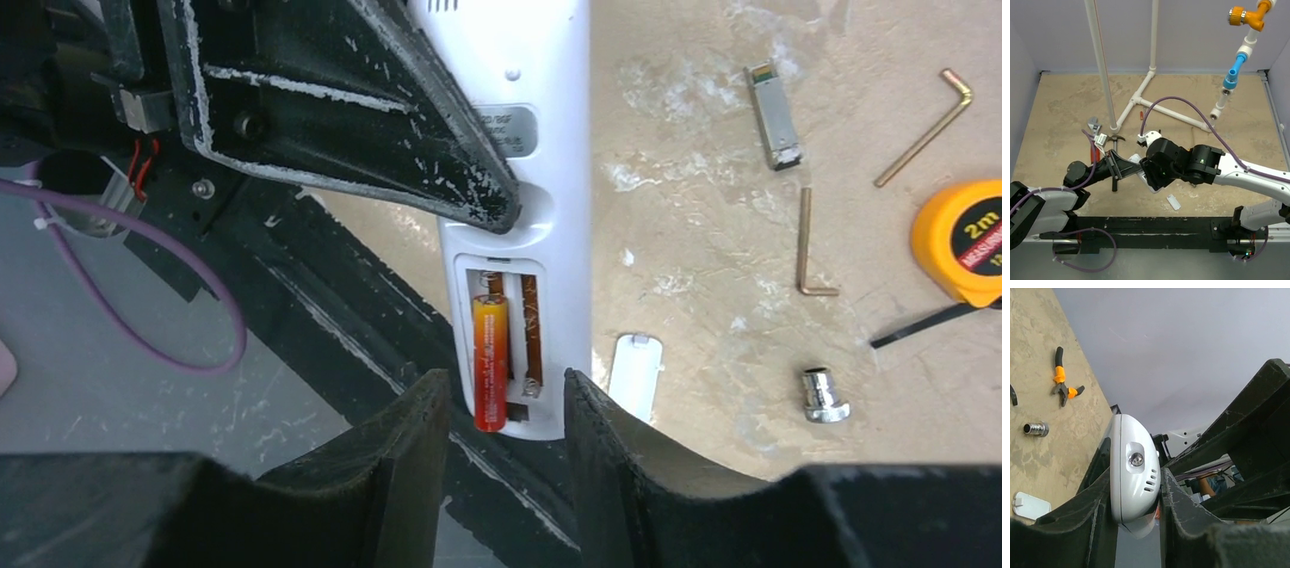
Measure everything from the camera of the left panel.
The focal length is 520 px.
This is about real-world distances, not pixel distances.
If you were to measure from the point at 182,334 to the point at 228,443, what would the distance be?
9.1 cm

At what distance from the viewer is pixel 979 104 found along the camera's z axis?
0.855 ft

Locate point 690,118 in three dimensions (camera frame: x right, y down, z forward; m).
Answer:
(0.106, -0.093, 0.290)

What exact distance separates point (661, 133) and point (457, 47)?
0.206m

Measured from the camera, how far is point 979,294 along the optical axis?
26.0 cm

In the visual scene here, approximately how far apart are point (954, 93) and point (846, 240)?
88 mm

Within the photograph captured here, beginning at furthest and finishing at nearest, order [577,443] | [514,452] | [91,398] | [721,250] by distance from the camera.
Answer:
[91,398] > [514,452] > [721,250] > [577,443]

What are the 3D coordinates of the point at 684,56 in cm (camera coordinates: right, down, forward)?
(10.2, -12.6, 28.4)

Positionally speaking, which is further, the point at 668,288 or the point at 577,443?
the point at 668,288

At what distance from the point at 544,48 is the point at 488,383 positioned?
0.096 meters

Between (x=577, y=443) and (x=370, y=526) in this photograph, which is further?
(x=577, y=443)

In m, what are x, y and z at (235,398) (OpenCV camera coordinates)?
(-0.199, 0.085, 0.388)

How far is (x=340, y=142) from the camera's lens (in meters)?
0.133

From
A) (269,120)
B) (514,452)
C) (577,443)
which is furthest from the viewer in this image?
(514,452)

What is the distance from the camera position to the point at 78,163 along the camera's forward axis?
1.231 feet

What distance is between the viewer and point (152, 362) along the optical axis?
397mm

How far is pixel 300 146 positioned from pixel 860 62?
28.7 centimetres

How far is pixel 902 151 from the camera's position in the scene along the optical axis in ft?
0.891

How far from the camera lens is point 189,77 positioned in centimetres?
12.2

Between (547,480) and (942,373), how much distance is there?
244 mm

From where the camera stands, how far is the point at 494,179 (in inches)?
4.81

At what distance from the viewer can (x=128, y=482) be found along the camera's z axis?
0.033 metres

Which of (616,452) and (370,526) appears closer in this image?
(370,526)
